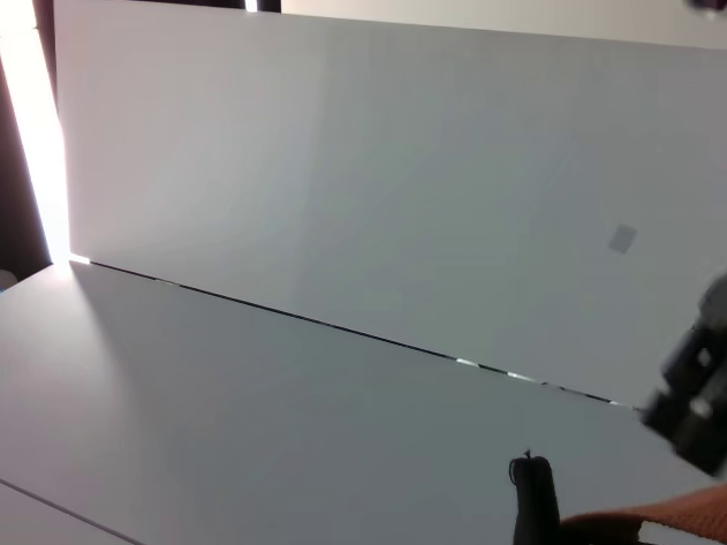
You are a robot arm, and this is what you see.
Input: At what distance from the camera does the spot at x=146, y=369 appear? I need it in centimetres.
Output: 75.1 cm
Input: Give me the direct distance from the spot at x=311, y=320 to the table located at x=226, y=401. I need it in centimetres.
Output: 18.7 cm
Input: Which would the camera see as farther away: the spot at x=311, y=320 or the table located at x=226, y=401?
Output: the spot at x=311, y=320
Input: Now find how far the spot at x=146, y=369 is from the spot at x=298, y=233. I need it in centimetres.
Output: 22.8 cm
